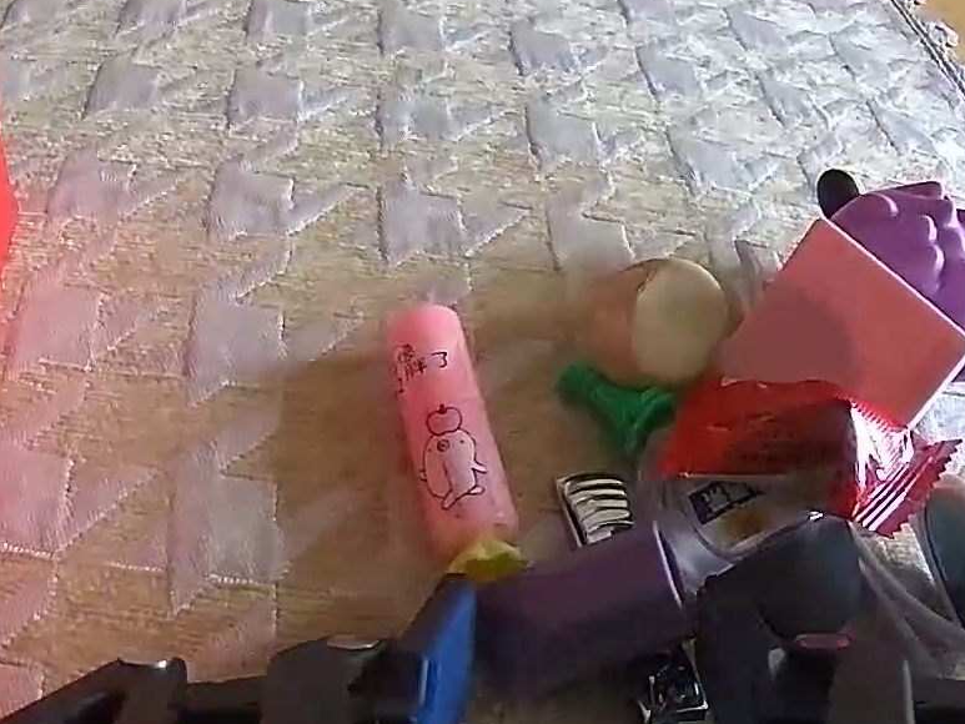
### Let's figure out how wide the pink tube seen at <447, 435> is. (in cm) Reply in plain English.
The estimated width of the pink tube seen at <447, 435> is 1.7 centimetres.

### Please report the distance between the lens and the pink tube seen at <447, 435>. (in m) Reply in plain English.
The camera is separated from the pink tube seen at <447, 435> by 0.174 metres.

